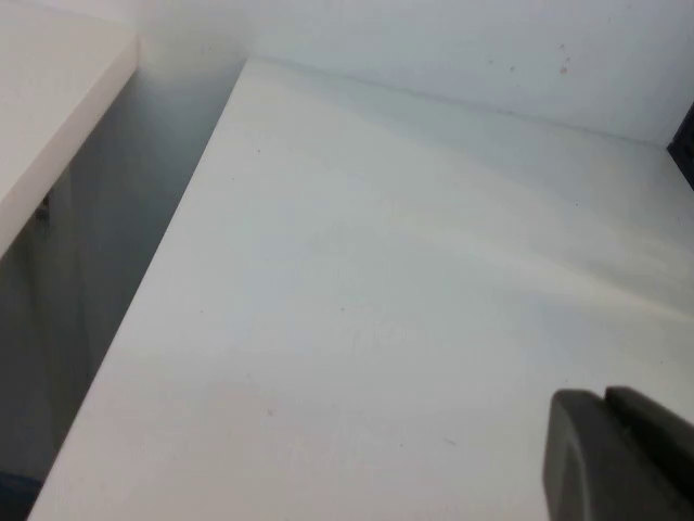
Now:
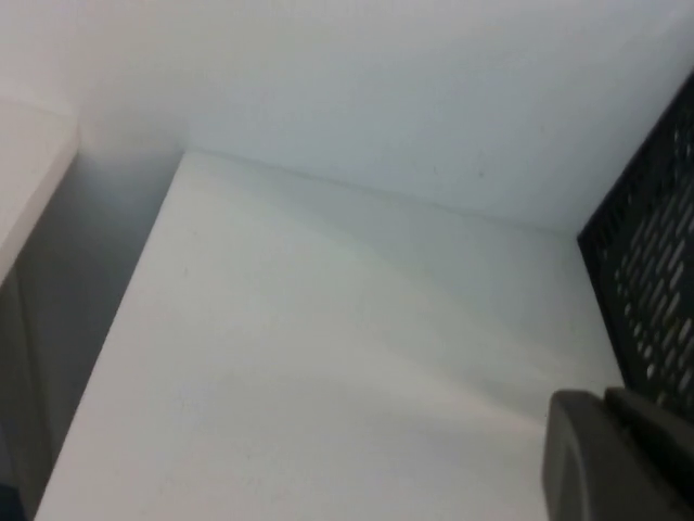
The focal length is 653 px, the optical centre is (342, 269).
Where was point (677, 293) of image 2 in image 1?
out of view
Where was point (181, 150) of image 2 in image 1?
[243, 61]
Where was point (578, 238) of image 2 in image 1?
[669, 147]
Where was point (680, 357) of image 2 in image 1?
out of view
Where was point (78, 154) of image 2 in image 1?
[137, 72]
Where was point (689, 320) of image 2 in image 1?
out of view
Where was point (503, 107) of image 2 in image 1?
out of view
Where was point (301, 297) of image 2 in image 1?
[382, 182]
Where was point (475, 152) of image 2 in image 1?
[558, 45]
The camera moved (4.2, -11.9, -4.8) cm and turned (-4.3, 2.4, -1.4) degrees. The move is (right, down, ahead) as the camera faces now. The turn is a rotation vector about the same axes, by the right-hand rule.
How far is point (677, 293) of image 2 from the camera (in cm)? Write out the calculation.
In image 1: out of view, so can't triangulate
Estimated depth ≈ 49.6 cm
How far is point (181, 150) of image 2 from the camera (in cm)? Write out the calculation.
In image 1: (243, 61)
Lens distortion: small
Corrected for the turn = (243, 61) rotated by (4.3, -2.4, 1.4) degrees = (218, 1)
Disparity in y = 1 - 150 = -149 px
Pixels from centre = 1 - 269 = -268 px
Depth = (focal length · move down - pixels from centre · move ahead) / disparity = (653 · (-11.9) - (-268) · (-4.8)) / (-149) = (-7770.7 - 1286.4) / (-149) = -9057.1 / (-149) = 60.8 cm
